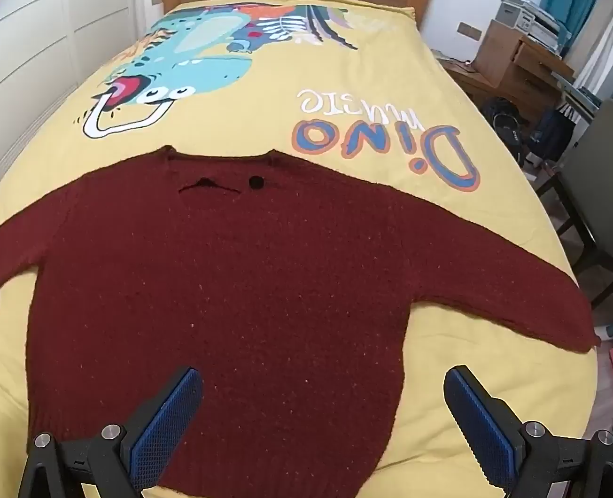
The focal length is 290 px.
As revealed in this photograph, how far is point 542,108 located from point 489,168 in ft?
4.968

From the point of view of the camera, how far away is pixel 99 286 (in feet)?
0.906

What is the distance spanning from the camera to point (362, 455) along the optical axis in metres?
0.223

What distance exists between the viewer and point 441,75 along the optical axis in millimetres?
881

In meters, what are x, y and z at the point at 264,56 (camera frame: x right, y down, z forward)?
(-0.141, -0.608, 0.759)

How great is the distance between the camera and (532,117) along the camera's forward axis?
1.302 metres

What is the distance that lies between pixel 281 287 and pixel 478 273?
26.2 centimetres

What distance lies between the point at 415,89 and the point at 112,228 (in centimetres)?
82.0

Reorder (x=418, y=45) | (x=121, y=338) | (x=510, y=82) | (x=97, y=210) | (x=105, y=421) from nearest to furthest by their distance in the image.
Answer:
(x=105, y=421)
(x=121, y=338)
(x=97, y=210)
(x=418, y=45)
(x=510, y=82)

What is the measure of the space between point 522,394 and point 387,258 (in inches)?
10.20

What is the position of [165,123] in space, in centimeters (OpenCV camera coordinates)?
(-29.0, -26.4, 50.7)

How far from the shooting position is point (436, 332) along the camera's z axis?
1.011ft

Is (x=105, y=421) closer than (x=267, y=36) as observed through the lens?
Yes

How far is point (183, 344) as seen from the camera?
274mm

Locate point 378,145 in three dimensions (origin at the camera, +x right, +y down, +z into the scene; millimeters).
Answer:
(127, -190, 491)

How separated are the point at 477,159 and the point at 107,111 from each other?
0.890m

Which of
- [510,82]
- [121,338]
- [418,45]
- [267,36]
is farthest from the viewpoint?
[510,82]

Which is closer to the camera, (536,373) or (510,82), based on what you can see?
(536,373)

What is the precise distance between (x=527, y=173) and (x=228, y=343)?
6.999 feet

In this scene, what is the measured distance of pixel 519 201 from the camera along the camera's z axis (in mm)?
474

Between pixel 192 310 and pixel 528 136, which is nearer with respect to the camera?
pixel 192 310

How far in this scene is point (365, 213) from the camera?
0.370 meters

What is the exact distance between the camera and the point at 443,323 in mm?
314
